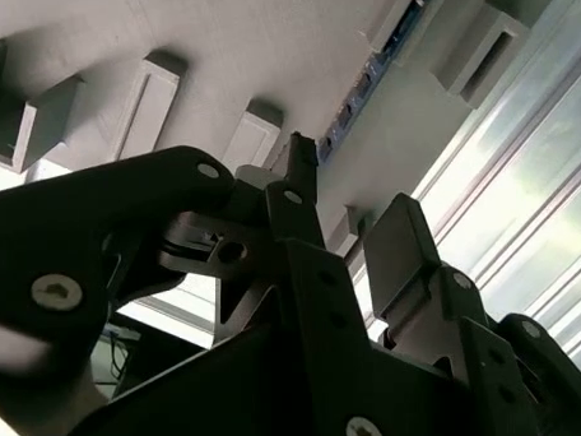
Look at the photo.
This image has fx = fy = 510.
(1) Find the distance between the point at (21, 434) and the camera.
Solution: 6.3 centimeters
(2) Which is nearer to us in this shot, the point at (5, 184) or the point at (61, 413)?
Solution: the point at (61, 413)
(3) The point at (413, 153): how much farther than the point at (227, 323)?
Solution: 12.7 centimeters
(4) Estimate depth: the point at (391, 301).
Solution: 13.4 centimeters
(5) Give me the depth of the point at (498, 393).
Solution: 8.4 centimeters
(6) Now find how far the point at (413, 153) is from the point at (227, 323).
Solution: 15.5 centimeters
